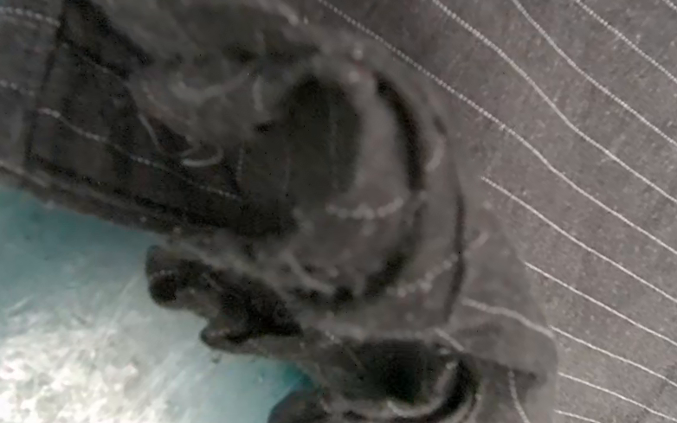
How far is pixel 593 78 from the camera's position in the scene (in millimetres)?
148

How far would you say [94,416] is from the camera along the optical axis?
120mm

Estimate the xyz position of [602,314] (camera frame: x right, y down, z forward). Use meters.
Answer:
(0.079, 0.029, 0.177)

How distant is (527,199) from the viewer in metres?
0.149

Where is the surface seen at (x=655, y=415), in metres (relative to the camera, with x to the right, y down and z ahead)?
(0.111, 0.067, 0.206)

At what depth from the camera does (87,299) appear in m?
0.112

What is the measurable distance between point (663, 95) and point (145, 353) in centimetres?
14.5

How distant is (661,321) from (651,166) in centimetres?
5.4

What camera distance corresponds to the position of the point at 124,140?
0.097m

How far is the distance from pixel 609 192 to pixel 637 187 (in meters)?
0.011

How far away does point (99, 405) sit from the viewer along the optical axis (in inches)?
4.70

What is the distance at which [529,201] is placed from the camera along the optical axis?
0.491ft

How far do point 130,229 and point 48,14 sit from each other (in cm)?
3.9

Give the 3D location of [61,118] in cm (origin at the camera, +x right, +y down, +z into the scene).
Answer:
(-4.3, -1.3, 9.0)

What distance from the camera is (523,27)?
0.442 feet

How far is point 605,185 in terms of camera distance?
162mm
